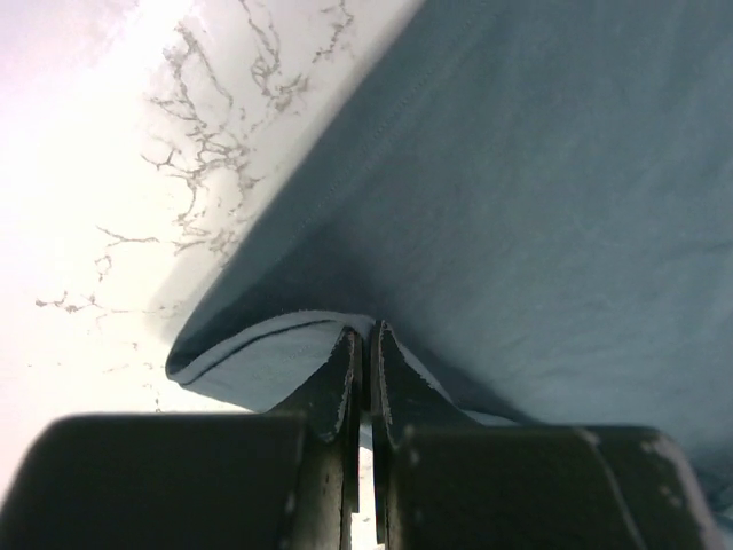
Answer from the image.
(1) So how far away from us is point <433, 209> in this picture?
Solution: 7.3 in
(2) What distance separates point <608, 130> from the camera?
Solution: 7.2 in
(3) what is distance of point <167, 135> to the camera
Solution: 5.7 in
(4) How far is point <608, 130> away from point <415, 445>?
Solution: 7.5 in
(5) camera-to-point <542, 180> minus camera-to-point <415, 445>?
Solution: 6.1 in
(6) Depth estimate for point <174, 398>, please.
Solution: 8.2 in
